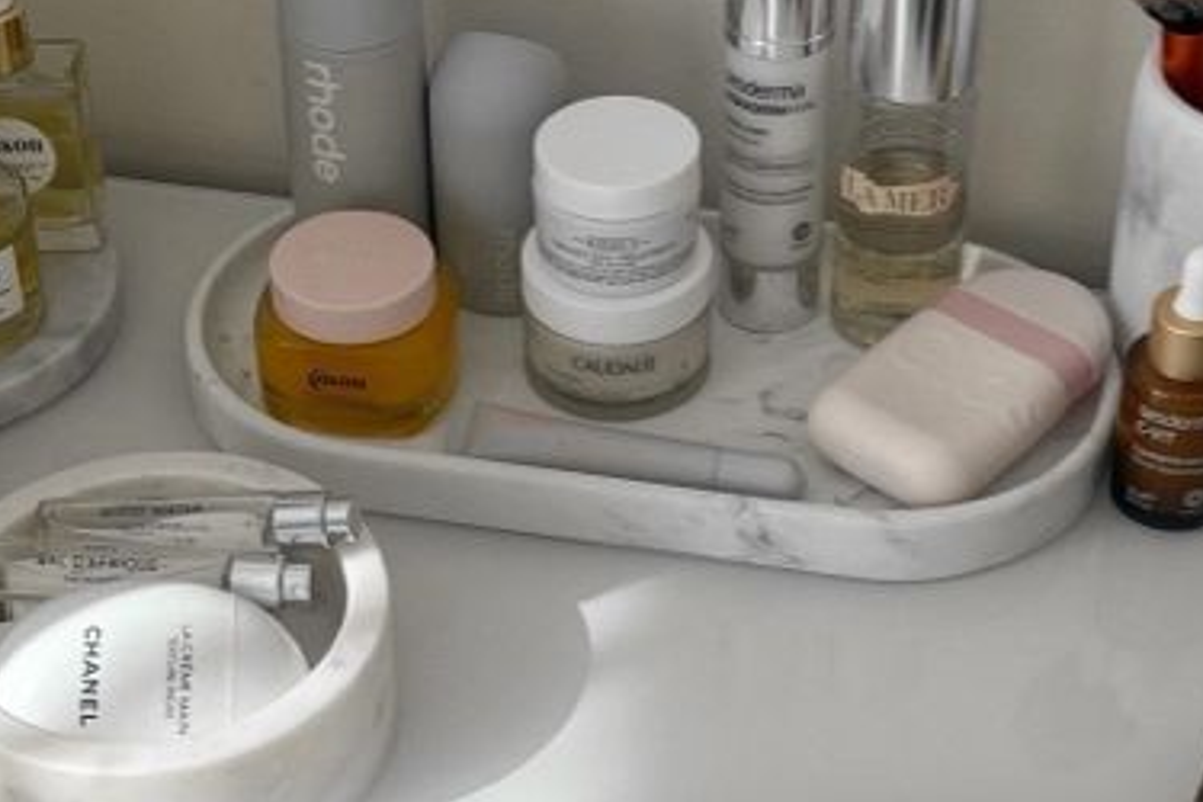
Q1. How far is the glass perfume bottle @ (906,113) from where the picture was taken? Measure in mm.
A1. about 1387mm

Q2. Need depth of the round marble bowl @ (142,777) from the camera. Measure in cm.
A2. about 128.0cm

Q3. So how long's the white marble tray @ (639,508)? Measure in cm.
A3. about 26.4cm

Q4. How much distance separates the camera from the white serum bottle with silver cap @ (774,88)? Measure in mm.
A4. about 1391mm

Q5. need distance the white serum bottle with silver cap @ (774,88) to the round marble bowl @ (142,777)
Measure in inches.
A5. about 11.2in

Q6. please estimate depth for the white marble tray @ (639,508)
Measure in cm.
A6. about 139.1cm

